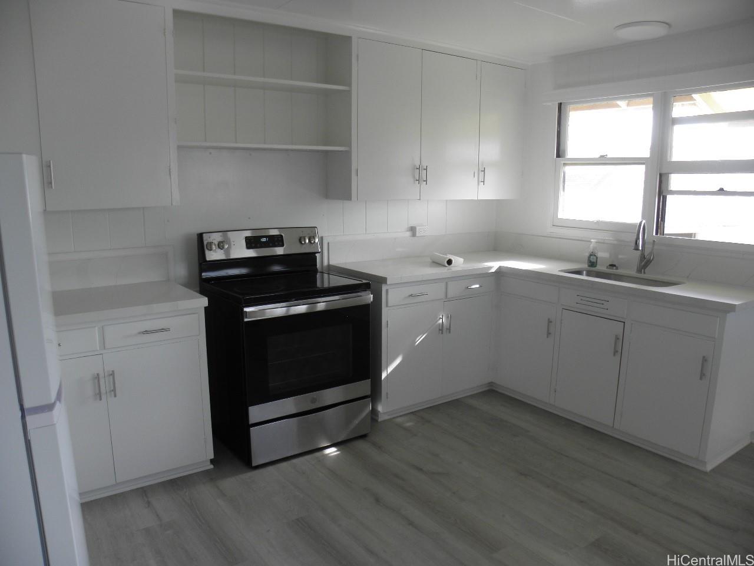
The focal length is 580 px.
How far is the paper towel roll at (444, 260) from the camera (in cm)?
365.6
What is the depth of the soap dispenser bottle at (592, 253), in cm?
375.4
